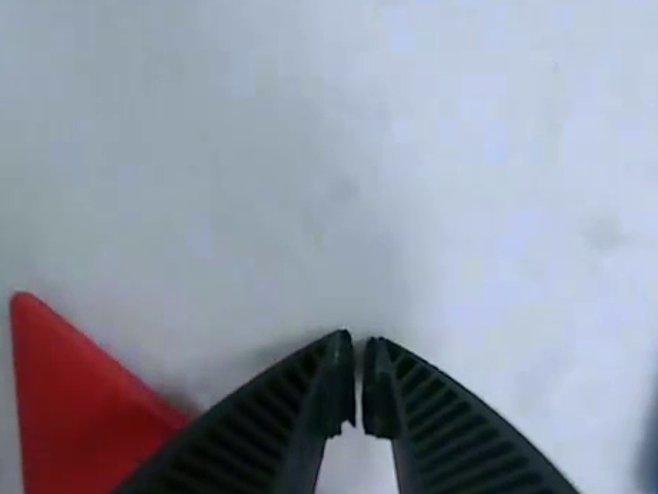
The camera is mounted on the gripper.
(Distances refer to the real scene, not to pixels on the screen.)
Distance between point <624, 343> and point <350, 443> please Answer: 64 mm
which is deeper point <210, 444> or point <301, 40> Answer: point <301, 40>
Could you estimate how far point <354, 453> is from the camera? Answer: 144 mm
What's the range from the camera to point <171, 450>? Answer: 97 mm
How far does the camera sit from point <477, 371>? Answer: 142 mm
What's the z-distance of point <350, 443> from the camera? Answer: 144 mm
